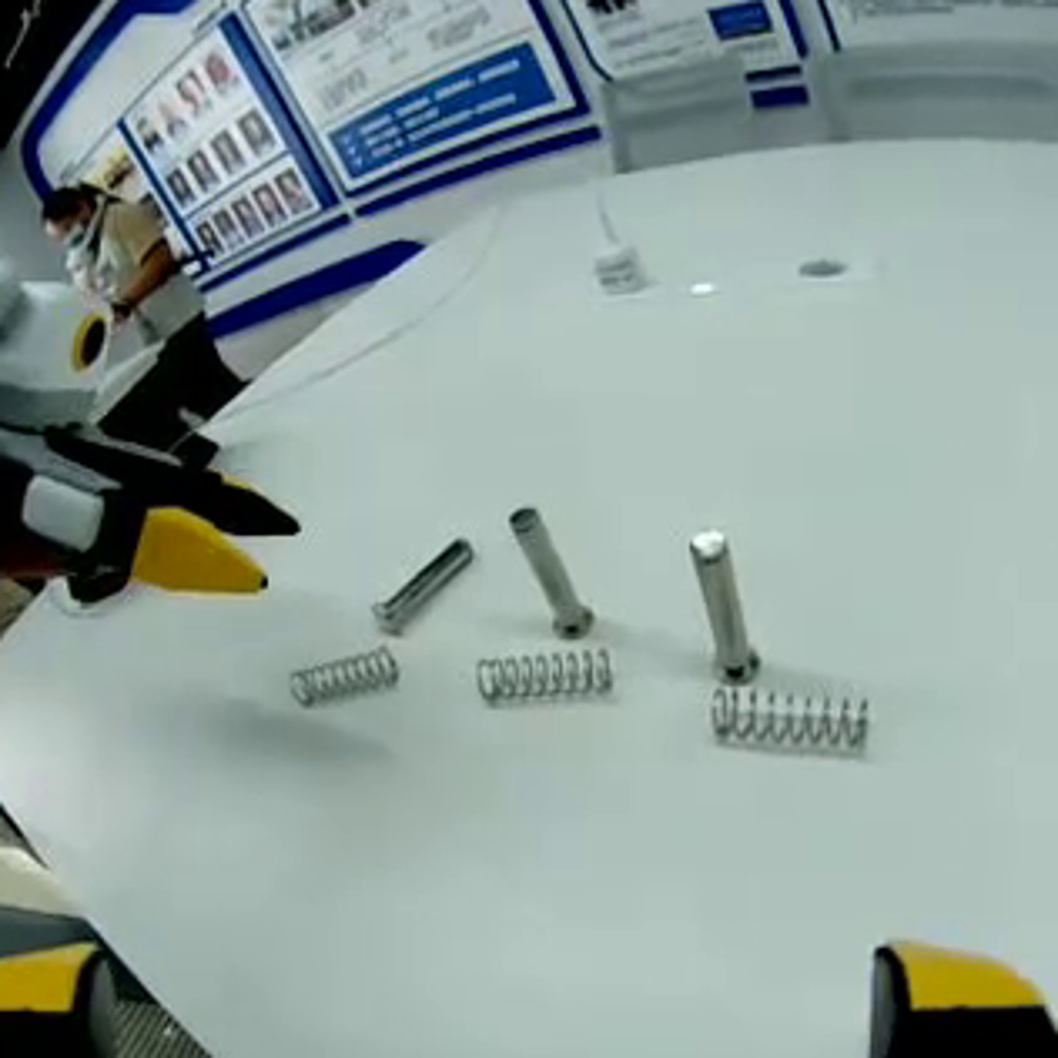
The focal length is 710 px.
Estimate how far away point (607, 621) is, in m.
0.284
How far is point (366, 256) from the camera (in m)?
2.757
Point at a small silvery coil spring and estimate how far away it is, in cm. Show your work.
Position in the image: (584, 671)
Opposite edges: (476, 682), (610, 670)
Size in pixels = √((610 - 476)² + (682 - 670)²) = 135 px
Physical size ≈ 5.3 cm
Depth = focal length × physical size / size in pixels = 710 × 5.3 / 135 = 27.9 cm
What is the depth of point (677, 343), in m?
0.441
